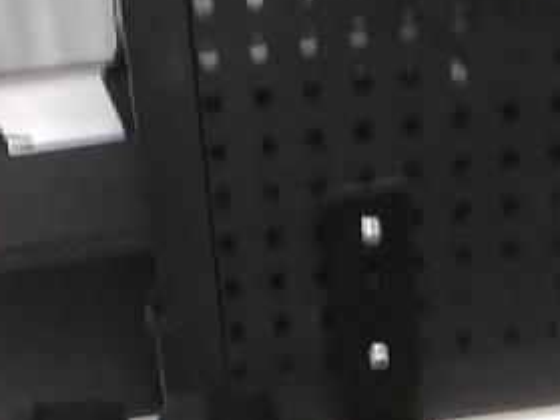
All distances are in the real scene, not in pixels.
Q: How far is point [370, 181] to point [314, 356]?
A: 65 millimeters
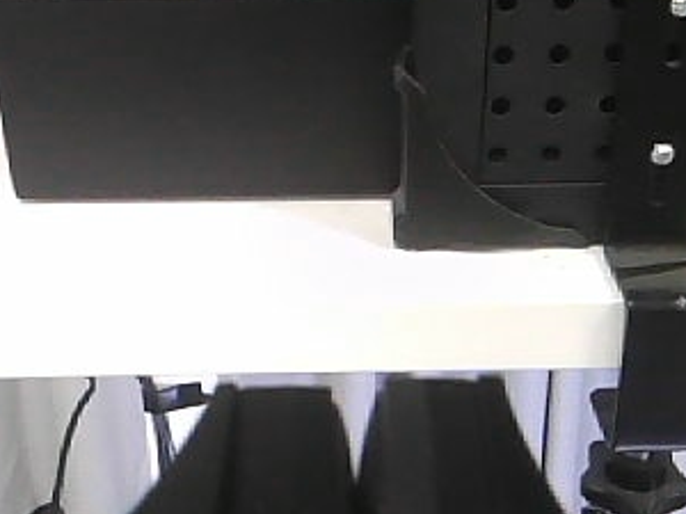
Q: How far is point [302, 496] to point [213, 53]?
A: 274 millimeters
